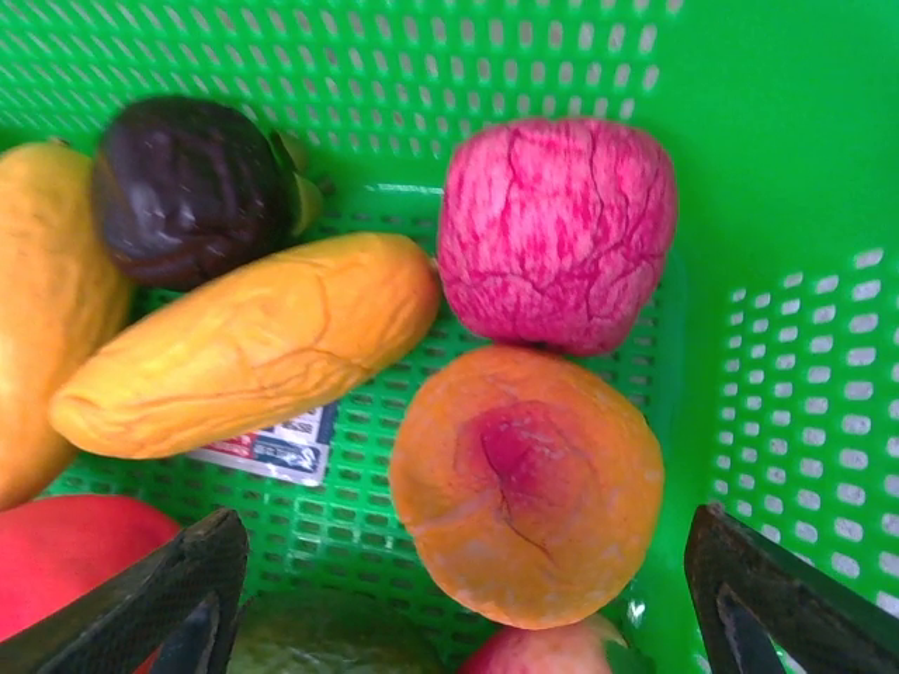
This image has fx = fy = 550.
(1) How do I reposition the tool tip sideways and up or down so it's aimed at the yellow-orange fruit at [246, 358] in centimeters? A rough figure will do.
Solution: 6 left, then 0 up
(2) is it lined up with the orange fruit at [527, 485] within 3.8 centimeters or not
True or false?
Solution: True.
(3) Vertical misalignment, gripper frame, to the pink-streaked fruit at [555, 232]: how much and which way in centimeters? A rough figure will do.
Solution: 4 up
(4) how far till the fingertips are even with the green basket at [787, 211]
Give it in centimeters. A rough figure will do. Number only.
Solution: 7
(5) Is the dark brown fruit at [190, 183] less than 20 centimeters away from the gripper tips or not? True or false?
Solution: True.
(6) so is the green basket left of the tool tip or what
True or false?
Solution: False.
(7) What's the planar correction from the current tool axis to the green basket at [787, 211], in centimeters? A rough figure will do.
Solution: 8 right, then 4 up
